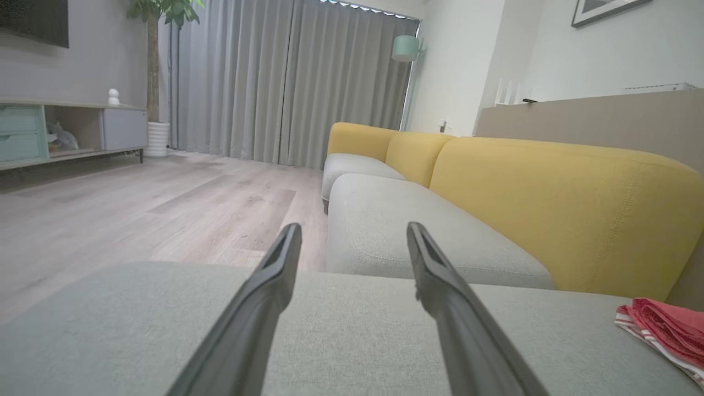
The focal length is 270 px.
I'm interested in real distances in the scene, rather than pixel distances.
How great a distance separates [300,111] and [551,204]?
3230mm

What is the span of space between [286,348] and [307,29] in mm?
3800

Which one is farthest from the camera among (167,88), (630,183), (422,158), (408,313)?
(167,88)

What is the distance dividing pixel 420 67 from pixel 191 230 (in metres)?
3.006

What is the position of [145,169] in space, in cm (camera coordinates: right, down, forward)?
(-177.0, -34.6, 226.4)

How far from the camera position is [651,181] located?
0.587m

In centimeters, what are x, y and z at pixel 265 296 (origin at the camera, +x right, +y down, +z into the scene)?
(-2.3, 2.3, 7.2)

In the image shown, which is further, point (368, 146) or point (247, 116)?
point (247, 116)

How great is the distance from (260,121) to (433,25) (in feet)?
7.609

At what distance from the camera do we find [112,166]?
2.176 m

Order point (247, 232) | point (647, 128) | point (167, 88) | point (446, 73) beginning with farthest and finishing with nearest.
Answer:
point (167, 88)
point (446, 73)
point (247, 232)
point (647, 128)

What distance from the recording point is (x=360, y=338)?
0.295 metres

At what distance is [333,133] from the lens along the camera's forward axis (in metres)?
2.870

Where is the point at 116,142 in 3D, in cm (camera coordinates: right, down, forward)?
(-186.9, -53.2, 207.6)

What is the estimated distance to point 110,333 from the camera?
0.256m

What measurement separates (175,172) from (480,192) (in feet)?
7.917

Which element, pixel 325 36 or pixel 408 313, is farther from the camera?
pixel 325 36

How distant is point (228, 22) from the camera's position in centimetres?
311.6

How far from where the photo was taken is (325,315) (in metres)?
0.326

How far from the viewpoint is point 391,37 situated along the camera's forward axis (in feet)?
11.020

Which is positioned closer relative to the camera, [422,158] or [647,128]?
[647,128]

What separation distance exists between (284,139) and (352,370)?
3.581 meters

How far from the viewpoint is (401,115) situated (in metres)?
3.631
